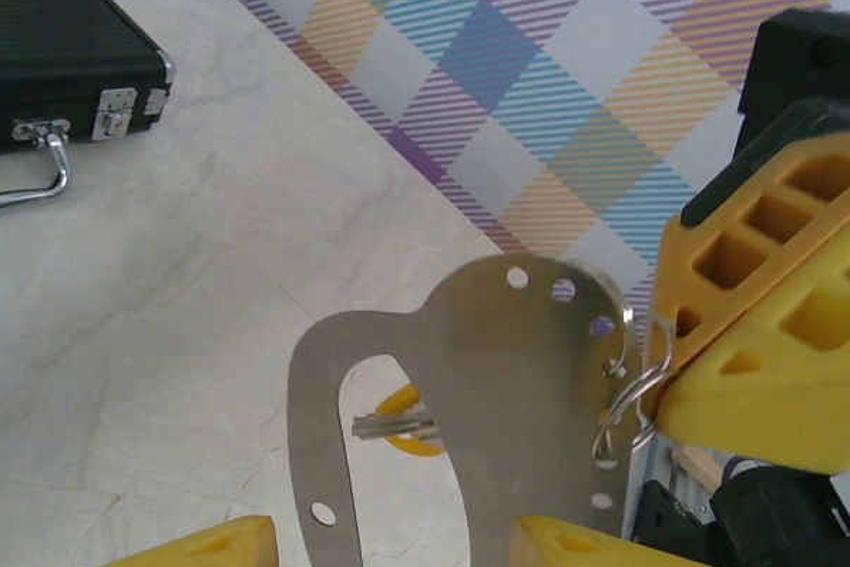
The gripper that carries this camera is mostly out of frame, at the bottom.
Is the perforated plate at pixel column 501, row 358 sitting left or right of the fingertips?
A: left B: right
Answer: B
How should I move — left/right, up/down — so the gripper aims at the black case at pixel column 27, row 56?
A: right: 20.7 cm, down: 7.7 cm B: left: 20.7 cm, up: 7.7 cm C: right: 20.7 cm, up: 7.7 cm D: left: 20.7 cm, down: 7.7 cm
Answer: B
How far does the hand have to reach forward to get level with the perforated plate at pixel column 501, row 358 in centimeters?
Answer: 3.1 cm
how far forward must the claw go to be level with the black case at pixel column 27, row 56
A: 17.3 cm B: 48.2 cm C: 28.9 cm D: 10.4 cm
Answer: C
